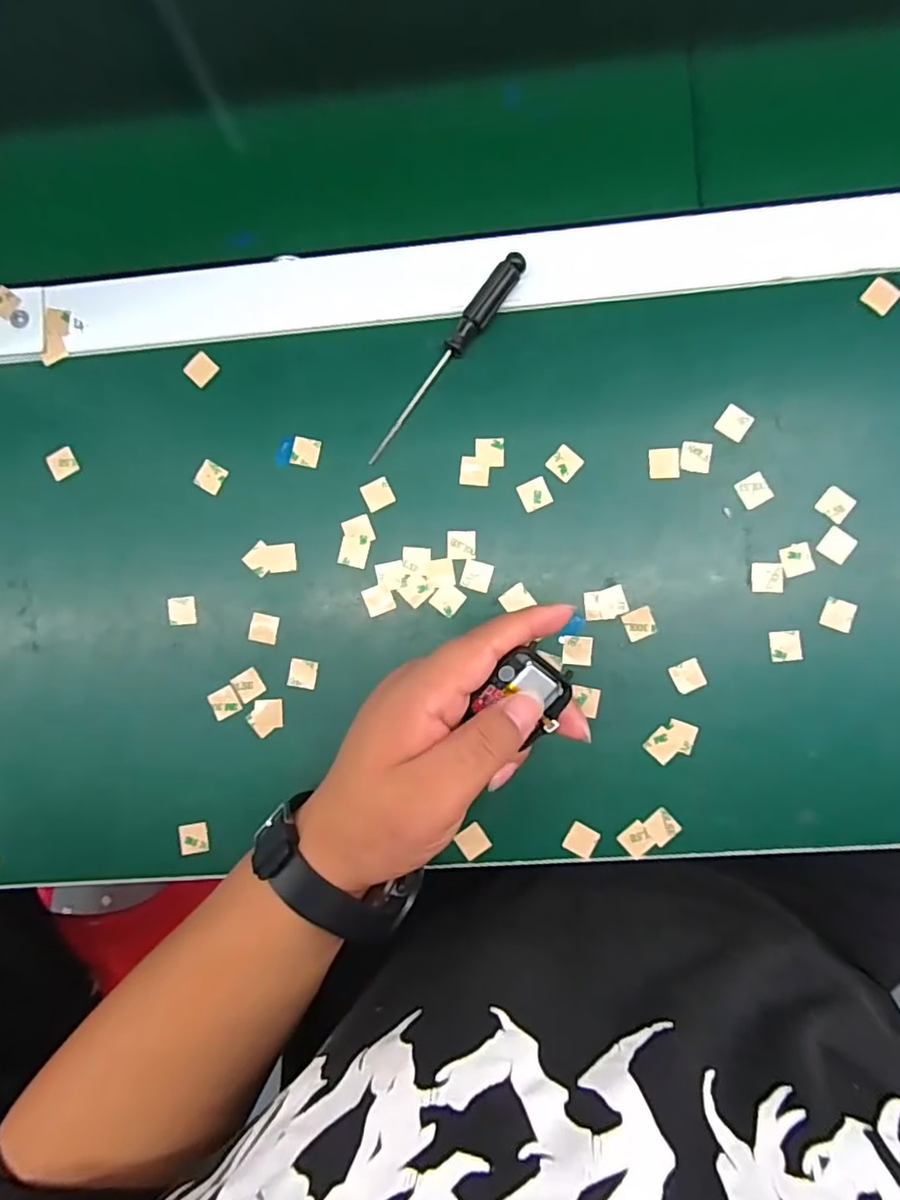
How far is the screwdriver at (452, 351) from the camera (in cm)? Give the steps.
Edge pixels: (522, 255), (368, 461)
Actual size across the view ≈ 13.8 cm
Apparent size = sqrt((522 - 368)^2 + (461 - 255)^2) = 257 px
Focal length ≈ 580 px
Depth = focal length * actual size / apparent size = 580 * 13.8 / 257 = 31.1 cm
